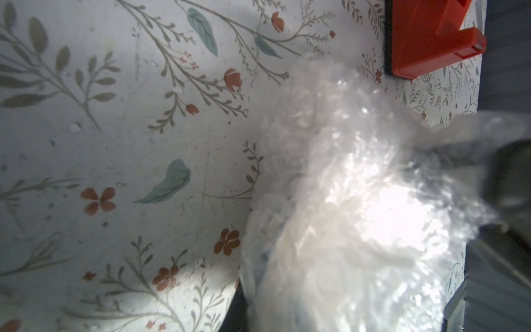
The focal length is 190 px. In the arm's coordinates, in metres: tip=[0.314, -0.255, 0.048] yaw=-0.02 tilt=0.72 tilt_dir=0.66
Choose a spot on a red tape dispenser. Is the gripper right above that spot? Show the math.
Red tape dispenser: pixel (425, 37)
Spot straight below the gripper: (237, 246)
Offset right in the picture ≈ 0.177 m
Offset up in the picture ≈ 0.162 m
Picture right, in the arm's axes = (cos(yaw), sin(yaw)) = (cos(-0.02), sin(-0.02)) = (1.000, -0.020)
Picture up, in the arm's axes = (-sin(yaw), cos(yaw)) = (0.020, 1.000)
Move = offset right × picture right + offset up × picture up = 0.177 × (1.000, -0.020) + 0.162 × (0.020, 1.000) = (0.180, 0.158) m
New position = tip + move = (0.314, -0.255) + (0.180, 0.158) = (0.494, -0.097) m
Length of the move = √(0.180² + 0.158²) = 0.240 m
Lined up (within 0.02 m)? 0.240 ≥ 0.02, so no
